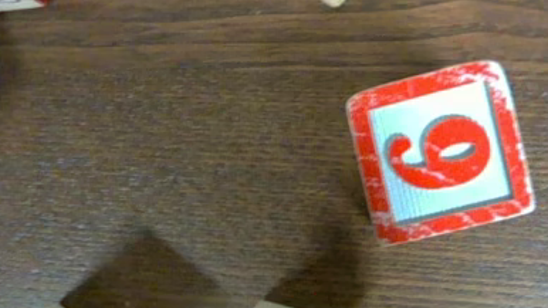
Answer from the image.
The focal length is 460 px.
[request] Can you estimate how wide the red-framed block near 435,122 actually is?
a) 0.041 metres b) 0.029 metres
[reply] b
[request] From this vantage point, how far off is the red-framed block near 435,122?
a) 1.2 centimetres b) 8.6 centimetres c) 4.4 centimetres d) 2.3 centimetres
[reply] b
